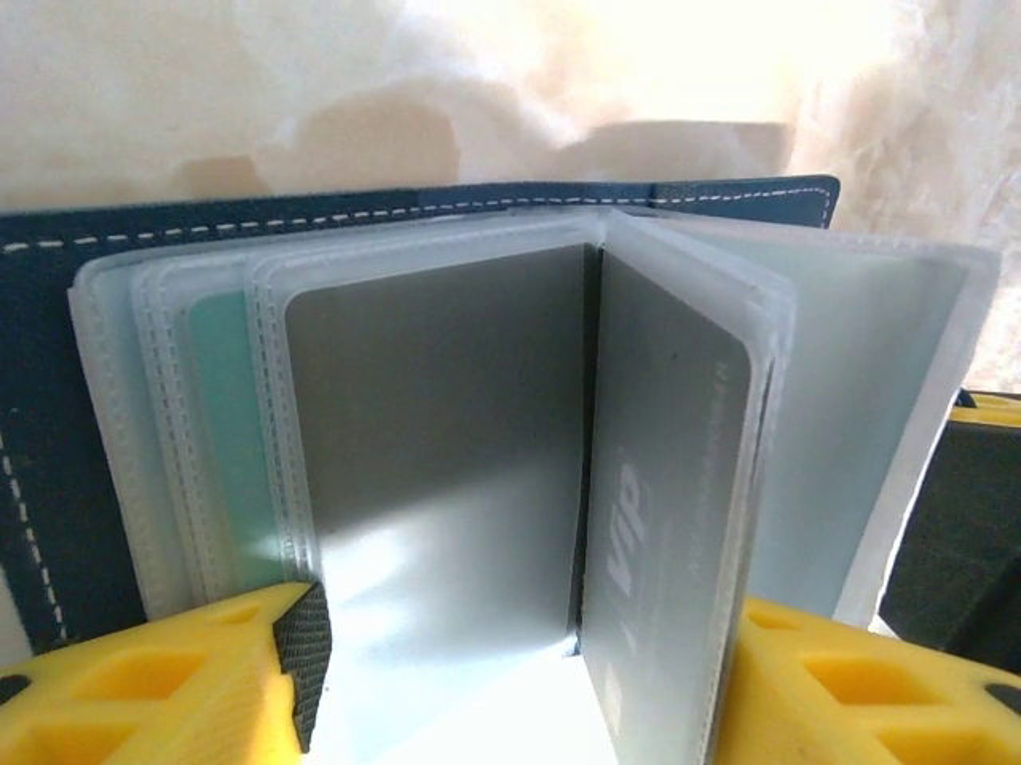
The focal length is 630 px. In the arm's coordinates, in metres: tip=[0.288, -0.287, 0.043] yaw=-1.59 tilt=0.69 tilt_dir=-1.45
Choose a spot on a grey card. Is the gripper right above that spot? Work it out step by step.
Grey card: pixel (662, 510)
Going straight down, the gripper lands at: (454, 573)
Offset right in the image ≈ 0.014 m
Offset up in the image ≈ 0.021 m
Image right, in the arm's axes = (cos(yaw), sin(yaw)) = (cos(-1.59), sin(-1.59)) = (-0.019, -1.000)
Image up, in the arm's axes = (-sin(yaw), cos(yaw)) = (1.000, -0.019)
Move = offset right · image right + offset up · image up = 0.014 · (-0.019, -1.000) + 0.021 · (1.000, -0.019) = (0.021, -0.014) m
New position = tip + move = (0.288, -0.287) + (0.021, -0.014) = (0.309, -0.301) m
Length of the move = √(0.021² + (-0.014)²) = 0.025 m
Lined up (within 0.02 m)? 0.025 ≥ 0.02, so no
